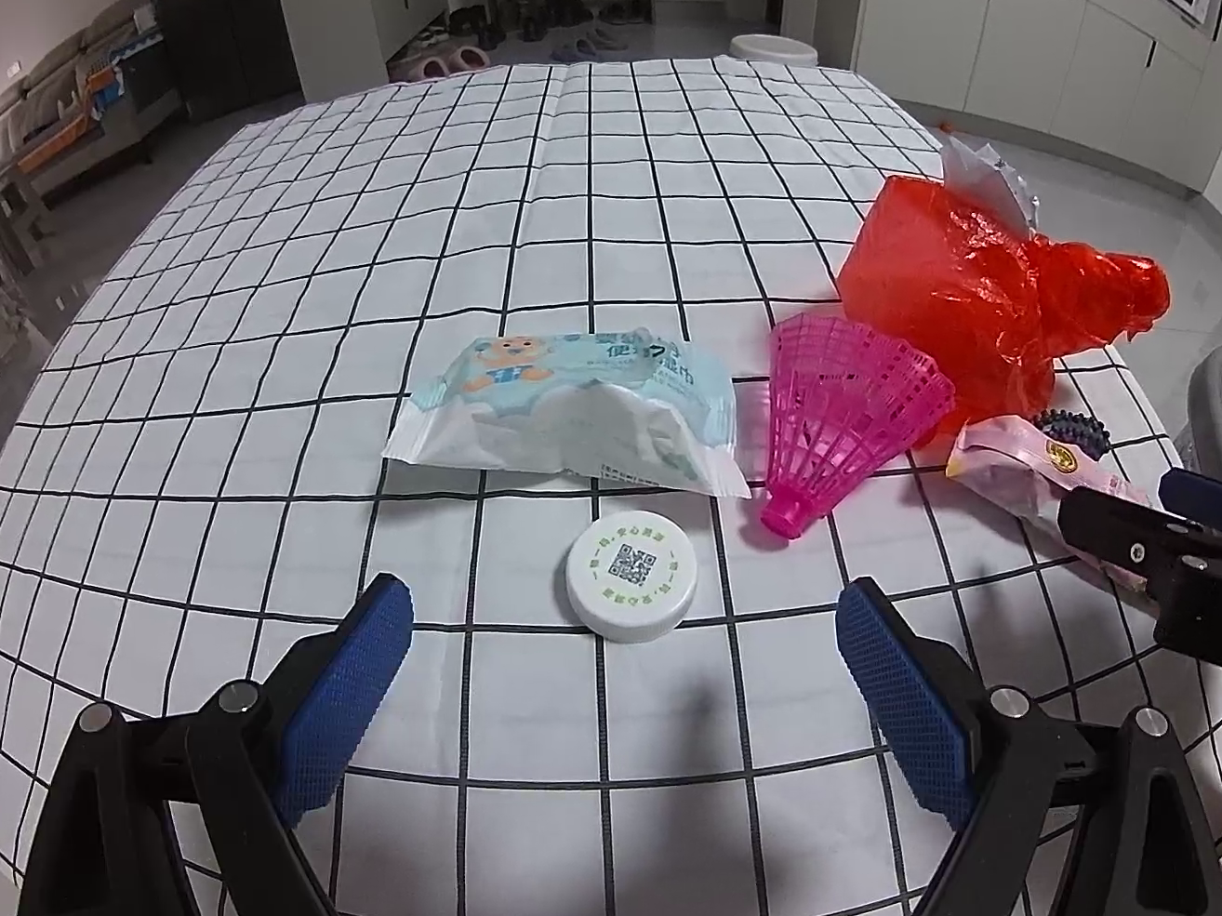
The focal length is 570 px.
(1) Should the camera pan left to bring the red bag at (994, 304) to the centre of the shot?
a. yes
b. no
Solution: b.
(2) Splitting the photo down the middle, which half would be safe to throw away if the red bag at (994, 304) is needed, left or right?
a. right
b. left
Solution: b.
